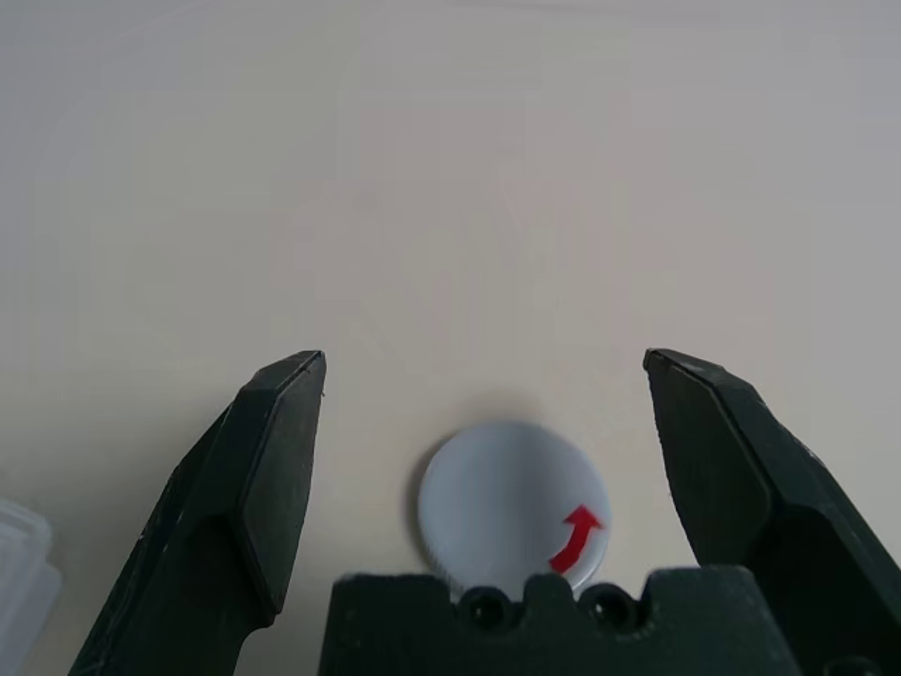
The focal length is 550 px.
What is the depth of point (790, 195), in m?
0.236
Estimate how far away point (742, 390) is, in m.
0.095
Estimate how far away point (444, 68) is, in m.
0.301
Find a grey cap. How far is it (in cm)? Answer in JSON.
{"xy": [513, 504], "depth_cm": 15.0}
